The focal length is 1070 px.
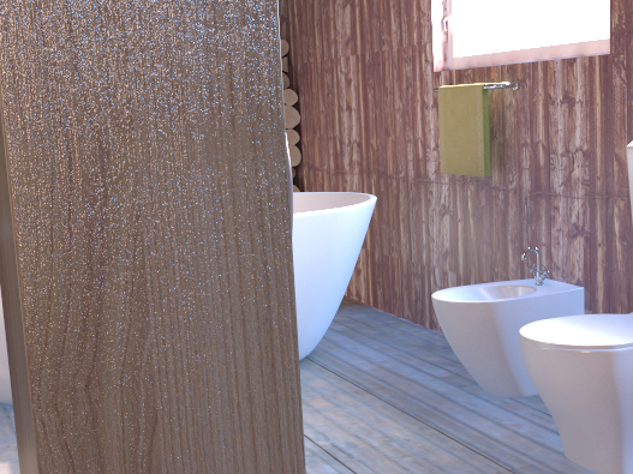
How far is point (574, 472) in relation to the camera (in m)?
2.97

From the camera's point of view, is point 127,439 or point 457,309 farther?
point 457,309

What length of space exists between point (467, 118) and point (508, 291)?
0.75 meters

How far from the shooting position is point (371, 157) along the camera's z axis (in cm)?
539

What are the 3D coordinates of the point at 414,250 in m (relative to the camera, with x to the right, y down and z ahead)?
(0.46, 0.06, 5.02)

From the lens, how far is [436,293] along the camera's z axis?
12.4 feet

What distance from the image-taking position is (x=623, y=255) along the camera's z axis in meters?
3.52

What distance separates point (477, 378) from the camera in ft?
12.3

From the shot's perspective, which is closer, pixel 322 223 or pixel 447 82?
pixel 322 223

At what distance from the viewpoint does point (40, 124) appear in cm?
92

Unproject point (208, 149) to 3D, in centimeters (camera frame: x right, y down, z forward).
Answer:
(-10, -8, 98)

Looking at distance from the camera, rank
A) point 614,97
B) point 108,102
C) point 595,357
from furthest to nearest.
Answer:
point 614,97 → point 595,357 → point 108,102

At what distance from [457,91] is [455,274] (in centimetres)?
83

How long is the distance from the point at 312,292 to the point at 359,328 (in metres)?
0.90

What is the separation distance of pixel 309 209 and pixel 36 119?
4.00 metres

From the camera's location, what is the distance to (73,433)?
0.96m

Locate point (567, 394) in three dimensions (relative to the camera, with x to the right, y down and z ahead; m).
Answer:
(0.68, 0.43, 2.87)

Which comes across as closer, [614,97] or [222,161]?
[222,161]

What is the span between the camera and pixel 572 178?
3762 millimetres

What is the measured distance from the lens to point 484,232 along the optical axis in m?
4.38

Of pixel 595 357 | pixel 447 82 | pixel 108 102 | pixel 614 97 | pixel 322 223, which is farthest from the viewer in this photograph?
pixel 447 82

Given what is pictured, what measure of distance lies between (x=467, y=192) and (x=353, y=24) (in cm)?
138

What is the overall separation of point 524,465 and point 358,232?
1.48m
